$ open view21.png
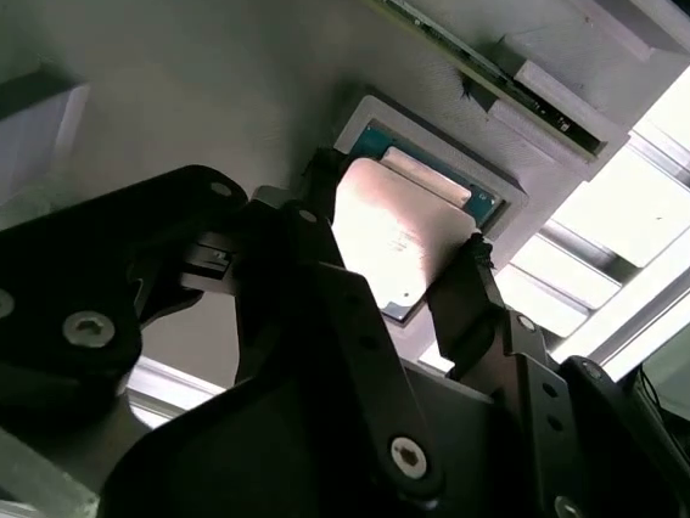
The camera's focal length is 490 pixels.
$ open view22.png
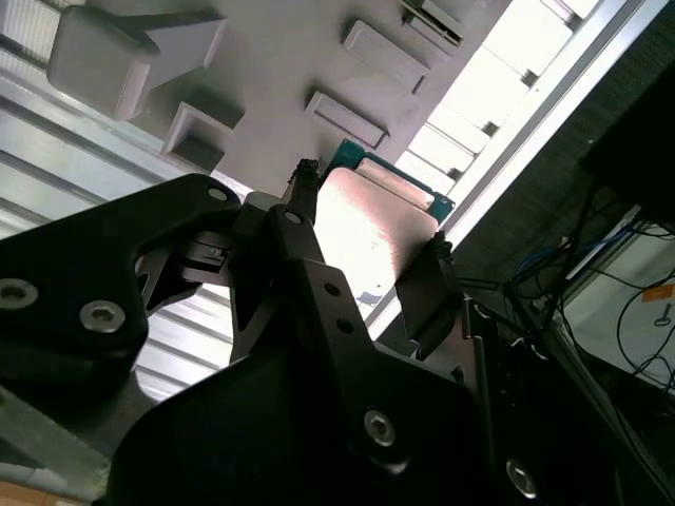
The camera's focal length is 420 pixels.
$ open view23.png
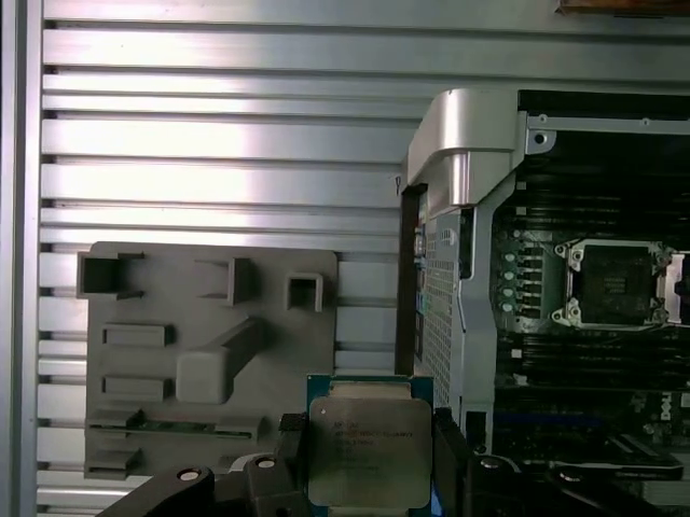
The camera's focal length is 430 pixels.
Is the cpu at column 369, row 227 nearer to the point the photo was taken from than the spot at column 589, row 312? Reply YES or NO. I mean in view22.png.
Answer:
YES
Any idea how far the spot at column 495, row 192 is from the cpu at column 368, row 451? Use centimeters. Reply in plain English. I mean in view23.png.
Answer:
The direct distance between the spot at column 495, row 192 and the cpu at column 368, row 451 works out to 14.3 centimetres.
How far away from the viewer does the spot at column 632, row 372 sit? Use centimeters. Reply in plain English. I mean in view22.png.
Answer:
The distance from the camera to the spot at column 632, row 372 comes out to 143.2 centimetres.
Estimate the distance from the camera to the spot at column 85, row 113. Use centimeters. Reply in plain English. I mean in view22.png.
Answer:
The distance between the lens and the spot at column 85, row 113 is 28.9 centimetres.
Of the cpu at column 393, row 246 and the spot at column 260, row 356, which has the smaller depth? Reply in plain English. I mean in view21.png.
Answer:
Between the cpu at column 393, row 246 and the spot at column 260, row 356, the one closer to the camera is the spot at column 260, row 356.
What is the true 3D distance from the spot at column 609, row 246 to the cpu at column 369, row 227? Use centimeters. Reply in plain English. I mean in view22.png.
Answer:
Between the spot at column 609, row 246 and the cpu at column 369, row 227, the distance is 125.4 centimetres.
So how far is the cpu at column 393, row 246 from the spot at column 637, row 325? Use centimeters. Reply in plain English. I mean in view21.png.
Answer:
The spot at column 637, row 325 lies at a distance from the cpu at column 393, row 246 of about 11.8 centimetres.
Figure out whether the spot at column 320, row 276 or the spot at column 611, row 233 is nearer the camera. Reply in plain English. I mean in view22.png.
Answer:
For the spot at column 611, row 233 versus the spot at column 320, row 276, closer to the camera is the spot at column 320, row 276.
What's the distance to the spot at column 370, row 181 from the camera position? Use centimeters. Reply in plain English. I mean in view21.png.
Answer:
The distance from the camera to the spot at column 370, row 181 is 13.4 centimetres.
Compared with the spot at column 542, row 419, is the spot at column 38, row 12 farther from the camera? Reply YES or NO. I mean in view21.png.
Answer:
YES
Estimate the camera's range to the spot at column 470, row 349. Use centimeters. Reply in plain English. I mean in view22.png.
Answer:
The spot at column 470, row 349 sits 9.7 centimetres from the camera.
